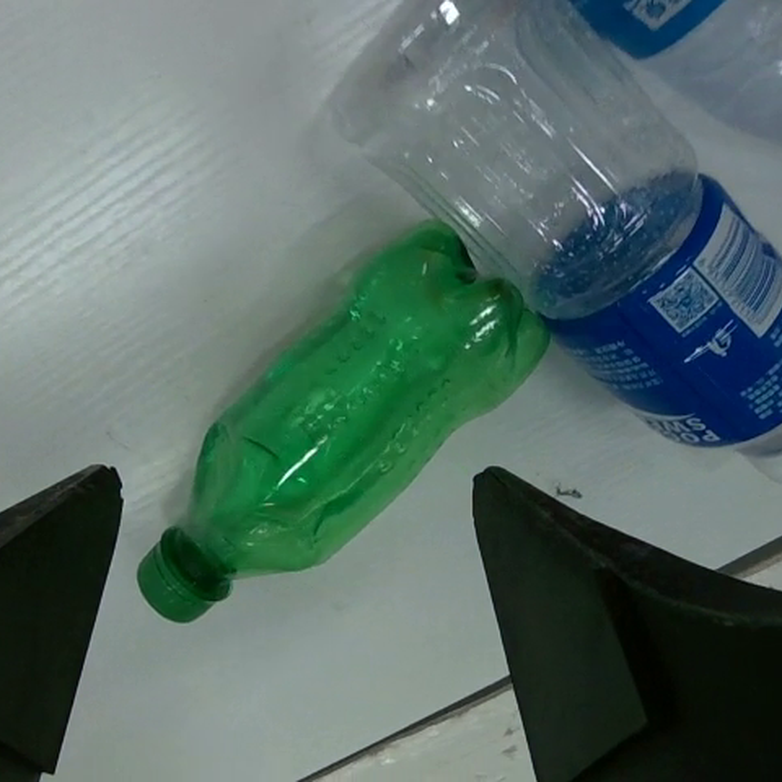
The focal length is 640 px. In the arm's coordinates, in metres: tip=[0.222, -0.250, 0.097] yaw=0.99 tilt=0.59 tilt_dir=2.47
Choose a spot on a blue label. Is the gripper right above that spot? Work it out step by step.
Blue label: pixel (685, 318)
Going straight down, the gripper lands at: (293, 399)
Error right in the picture ≈ 0.108 m
Error up in the picture ≈ 0.029 m
Picture right, in the arm's axes = (cos(yaw), sin(yaw)) = (cos(0.99), sin(0.99)) = (0.549, 0.836)
Picture up, in the arm's axes = (-sin(yaw), cos(yaw)) = (-0.836, 0.549)
Move = error right · picture right + error up · picture up = 0.108 · (0.549, 0.836) + 0.029 · (-0.836, 0.549) = (0.035, 0.106) m
Target = tip + move = (0.222, -0.250) + (0.035, 0.106) = (0.257, -0.144) m
Distance to move = √(0.035² + 0.106²) = 0.112 m
Lined up (within 0.02 m)? 0.112 ≥ 0.02, so no
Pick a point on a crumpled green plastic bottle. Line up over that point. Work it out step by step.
Crumpled green plastic bottle: pixel (351, 424)
Going straight down, the gripper lands at: (293, 399)
Error right in the picture ≈ 0.017 m
Error up in the picture ≈ -0.007 m
Picture right, in the arm's axes = (cos(yaw), sin(yaw)) = (cos(0.99), sin(0.99)) = (0.549, 0.836)
Picture up, in the arm's axes = (-sin(yaw), cos(yaw)) = (-0.836, 0.549)
Move = error right · picture right + error up · picture up = 0.017 · (0.549, 0.836) + (-0.007) · (-0.836, 0.549) = (0.015, 0.010) m
Target = tip + move = (0.222, -0.250) + (0.015, 0.010) = (0.237, -0.240) m
Distance to move = √(0.015² + 0.010²) = 0.018 m
Lined up to begin with (within 0.02 m)? 0.018 < 0.02, so yes
